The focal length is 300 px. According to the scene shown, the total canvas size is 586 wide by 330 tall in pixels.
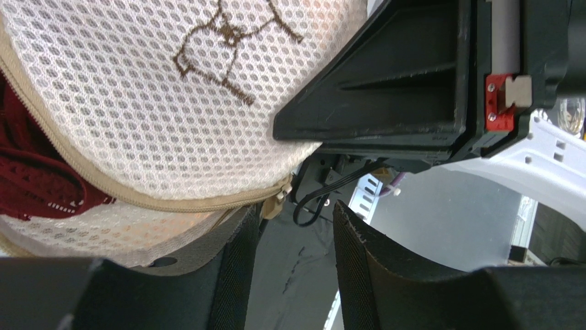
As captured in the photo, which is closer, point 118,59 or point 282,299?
point 118,59

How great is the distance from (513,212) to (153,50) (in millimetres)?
678

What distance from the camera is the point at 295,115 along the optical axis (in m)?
0.135

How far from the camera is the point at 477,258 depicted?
19.77 inches

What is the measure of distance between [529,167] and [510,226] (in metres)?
0.433

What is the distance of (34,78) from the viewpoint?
0.330ft

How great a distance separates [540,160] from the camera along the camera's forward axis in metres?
0.225

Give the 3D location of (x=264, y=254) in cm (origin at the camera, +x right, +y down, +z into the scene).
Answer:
(-3.1, 8.3, 28.7)

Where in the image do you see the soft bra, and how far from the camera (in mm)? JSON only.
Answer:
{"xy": [34, 178], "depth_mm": 133}

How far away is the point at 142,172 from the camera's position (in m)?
0.117

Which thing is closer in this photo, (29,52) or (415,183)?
(29,52)

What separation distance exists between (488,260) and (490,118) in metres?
0.542

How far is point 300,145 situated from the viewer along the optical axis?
5.68 inches

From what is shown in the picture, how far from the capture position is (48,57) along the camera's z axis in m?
0.103

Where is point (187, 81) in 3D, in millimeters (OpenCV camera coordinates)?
(-45, -35, 122)

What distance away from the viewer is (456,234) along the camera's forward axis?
1.529 ft

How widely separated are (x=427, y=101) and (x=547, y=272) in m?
0.091

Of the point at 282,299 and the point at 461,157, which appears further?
the point at 282,299
